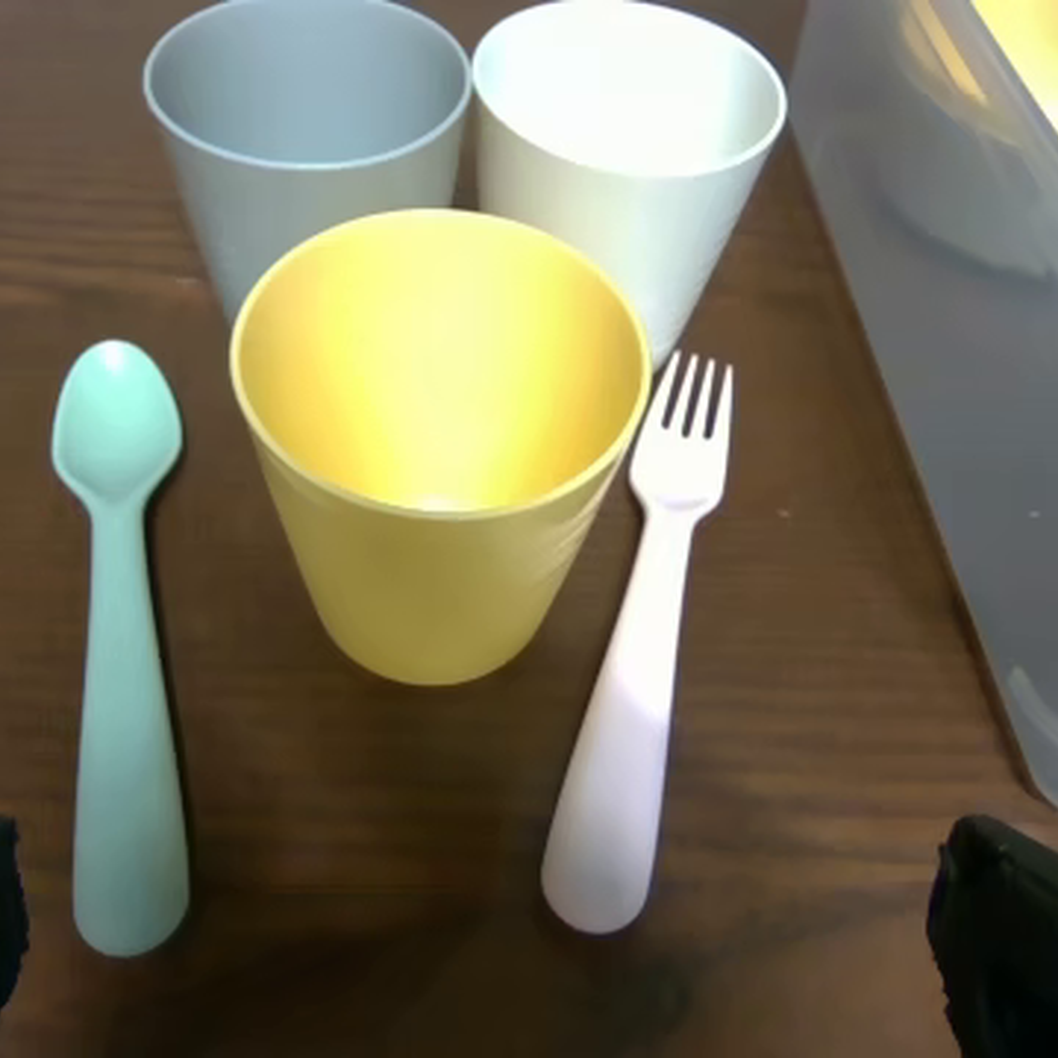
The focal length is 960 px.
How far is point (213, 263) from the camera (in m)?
0.24
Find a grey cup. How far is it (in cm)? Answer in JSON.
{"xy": [304, 89], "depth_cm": 25.1}
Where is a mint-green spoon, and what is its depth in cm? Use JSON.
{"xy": [116, 421], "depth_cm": 24.9}
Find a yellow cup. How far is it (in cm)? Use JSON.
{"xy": [436, 342], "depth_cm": 20.8}
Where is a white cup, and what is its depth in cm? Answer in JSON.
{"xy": [630, 116], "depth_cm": 26.0}
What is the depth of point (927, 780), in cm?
21.7
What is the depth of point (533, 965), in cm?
19.0
